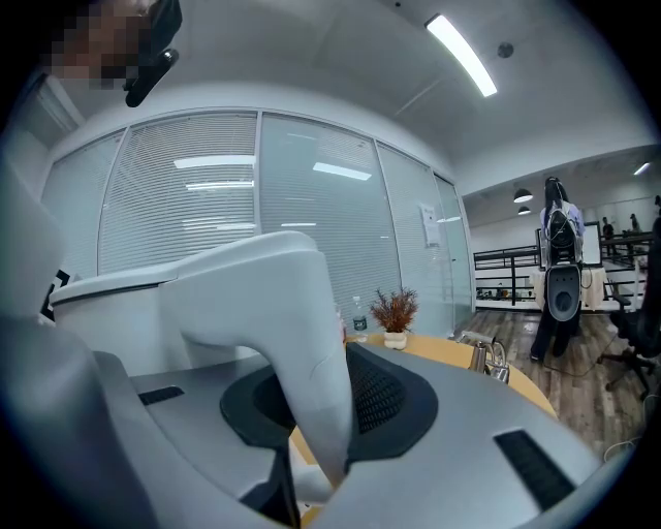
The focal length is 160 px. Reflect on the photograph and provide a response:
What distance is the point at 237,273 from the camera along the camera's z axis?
60mm

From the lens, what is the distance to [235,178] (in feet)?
2.494

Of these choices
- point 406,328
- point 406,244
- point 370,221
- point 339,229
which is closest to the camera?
point 406,328

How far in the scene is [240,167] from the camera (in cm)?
77.0

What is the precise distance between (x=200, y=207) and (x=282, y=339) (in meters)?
0.989

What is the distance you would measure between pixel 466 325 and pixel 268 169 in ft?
9.726

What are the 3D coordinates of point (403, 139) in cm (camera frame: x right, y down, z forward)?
(87.3, -153.8, 150.4)

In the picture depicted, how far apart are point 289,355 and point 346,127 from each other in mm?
1646

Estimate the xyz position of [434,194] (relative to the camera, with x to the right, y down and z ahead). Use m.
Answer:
(1.296, -0.902, 1.671)

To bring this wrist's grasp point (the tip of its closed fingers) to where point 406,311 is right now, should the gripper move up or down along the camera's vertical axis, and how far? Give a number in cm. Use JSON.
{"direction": "down", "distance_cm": 11.4}

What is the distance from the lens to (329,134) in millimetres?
1058

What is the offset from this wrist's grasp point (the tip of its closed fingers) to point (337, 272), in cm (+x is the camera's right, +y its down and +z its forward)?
(4.3, -1.3, 89.3)

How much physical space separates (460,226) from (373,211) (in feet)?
6.099

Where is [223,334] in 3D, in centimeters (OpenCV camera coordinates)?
(-4.9, 3.1, 6.0)

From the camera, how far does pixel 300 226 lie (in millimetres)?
915

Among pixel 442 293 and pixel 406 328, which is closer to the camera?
pixel 406 328

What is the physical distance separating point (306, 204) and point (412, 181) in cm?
128.1

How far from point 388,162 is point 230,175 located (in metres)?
1.372

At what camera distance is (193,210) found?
657 millimetres

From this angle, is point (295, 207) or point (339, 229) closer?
point (295, 207)

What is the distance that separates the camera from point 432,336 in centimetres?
145.3

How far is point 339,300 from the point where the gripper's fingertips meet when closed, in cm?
90.4

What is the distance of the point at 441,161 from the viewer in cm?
191.0

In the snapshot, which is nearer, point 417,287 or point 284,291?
point 284,291

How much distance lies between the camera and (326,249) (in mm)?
979

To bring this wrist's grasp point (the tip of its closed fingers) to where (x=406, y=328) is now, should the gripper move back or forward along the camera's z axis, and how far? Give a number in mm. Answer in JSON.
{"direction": "forward", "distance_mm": 457}

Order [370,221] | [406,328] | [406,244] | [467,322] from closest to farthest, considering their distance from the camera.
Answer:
[406,328] < [370,221] < [406,244] < [467,322]
